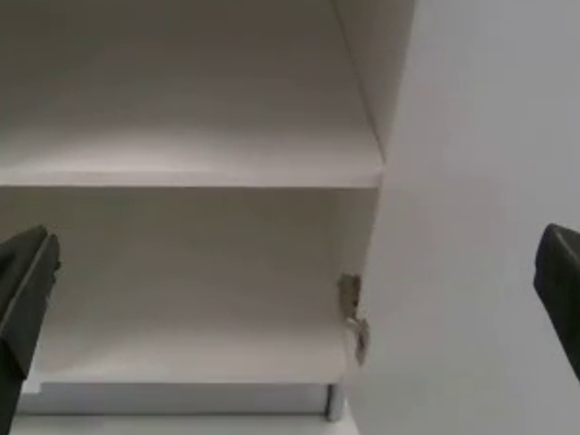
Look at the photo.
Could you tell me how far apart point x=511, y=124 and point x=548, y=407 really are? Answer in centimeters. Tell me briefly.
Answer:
I'd say 16.1 cm.
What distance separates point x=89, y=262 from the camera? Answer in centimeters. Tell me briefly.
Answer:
I'd say 83.0 cm.
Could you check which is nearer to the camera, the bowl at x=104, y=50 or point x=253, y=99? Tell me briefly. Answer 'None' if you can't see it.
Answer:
None
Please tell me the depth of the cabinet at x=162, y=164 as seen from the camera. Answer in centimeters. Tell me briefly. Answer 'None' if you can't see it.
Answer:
56.6 cm.
